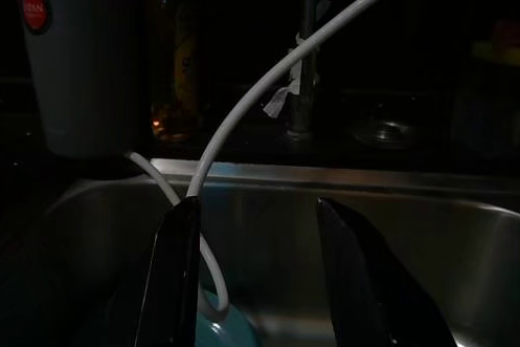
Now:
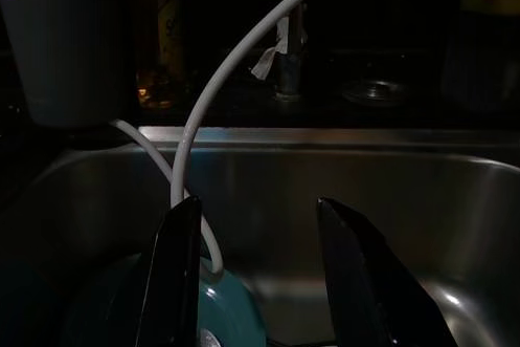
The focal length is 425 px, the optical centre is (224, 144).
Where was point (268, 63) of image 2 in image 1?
[280, 102]
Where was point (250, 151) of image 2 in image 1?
[260, 188]
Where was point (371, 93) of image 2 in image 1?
[382, 135]
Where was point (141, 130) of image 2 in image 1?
[153, 162]
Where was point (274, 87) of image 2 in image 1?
[285, 124]
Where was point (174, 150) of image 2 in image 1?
[185, 183]
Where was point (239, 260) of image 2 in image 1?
[245, 298]
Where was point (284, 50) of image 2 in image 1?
[296, 91]
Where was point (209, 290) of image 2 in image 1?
[214, 325]
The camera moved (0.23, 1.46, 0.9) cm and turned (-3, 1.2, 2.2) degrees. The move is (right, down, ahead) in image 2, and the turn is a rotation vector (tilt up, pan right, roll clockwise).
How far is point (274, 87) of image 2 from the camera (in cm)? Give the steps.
Match in image 1: (285, 124)
Lens distortion: small
With the camera's turn undone = (285, 124) rotated by (3, -1.2, -2.2) degrees = (275, 100)
Shift in y = 100 - 87 = 13 px
Pixels from centre = 100 - 144 = -44 px
Depth = (focal length × move down - pixels from centre × move ahead) / shift = (425 × 1.46 - (-44) × 0.9) / 13 = (620.5 - (-39.6)) / 13 = 660.1 / 13 = 50.8 cm
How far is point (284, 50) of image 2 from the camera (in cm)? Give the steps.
Match in image 1: (296, 91)
Lens distortion: small
With the camera's turn undone = (296, 91) rotated by (3, -1.2, -2.2) degrees = (285, 66)
Shift in y = 66 - 50 = 16 px
Pixels from centre = 66 - 144 = -78 px
Depth = (focal length × move down - pixels from centre × move ahead) / shift = (425 × 1.46 - (-78) × 0.9) / 16 = (620.5 - (-70.2)) / 16 = 690.7 / 16 = 43.2 cm
